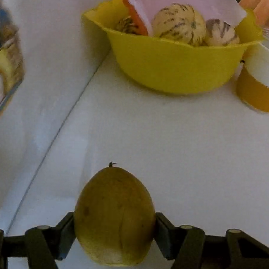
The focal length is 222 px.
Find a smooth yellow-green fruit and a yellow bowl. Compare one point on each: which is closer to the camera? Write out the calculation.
Smooth yellow-green fruit: pixel (114, 214), depth ≈ 12.0 cm
Yellow bowl: pixel (175, 68), depth ≈ 20.7 cm
Compare the depths: 12.0 < 20.7
Closer: smooth yellow-green fruit
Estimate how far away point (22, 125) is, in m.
0.153
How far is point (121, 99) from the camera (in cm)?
25.3
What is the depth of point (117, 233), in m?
0.118
